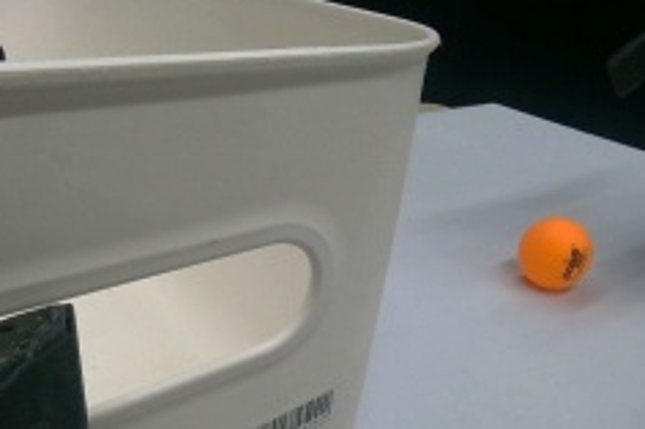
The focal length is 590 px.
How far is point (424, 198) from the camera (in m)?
0.447
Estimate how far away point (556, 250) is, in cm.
32.1
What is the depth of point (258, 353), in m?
0.143
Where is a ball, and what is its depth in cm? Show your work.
Pixel: (556, 252)
Opposite edges: (517, 254), (591, 254)
Span in pixels = 591 − 517 = 74 px
Real span ≈ 3.9 cm
Depth = focal length × real span ÷ span in pixels = 590 × 3.9 ÷ 74 = 31.1 cm
